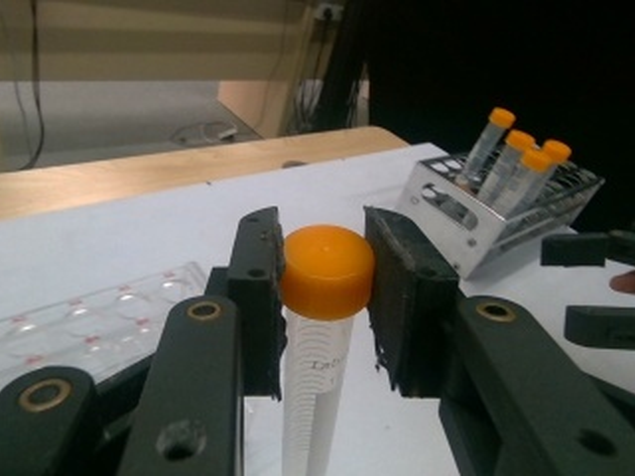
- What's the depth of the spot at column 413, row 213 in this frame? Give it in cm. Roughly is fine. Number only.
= 45
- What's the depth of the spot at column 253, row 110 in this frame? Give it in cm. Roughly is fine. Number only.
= 210
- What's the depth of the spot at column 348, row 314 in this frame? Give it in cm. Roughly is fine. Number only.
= 10
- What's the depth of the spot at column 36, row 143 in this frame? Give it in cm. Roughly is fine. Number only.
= 151
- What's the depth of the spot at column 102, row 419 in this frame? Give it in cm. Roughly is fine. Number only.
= 6
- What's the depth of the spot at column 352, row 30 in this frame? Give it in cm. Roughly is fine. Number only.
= 146
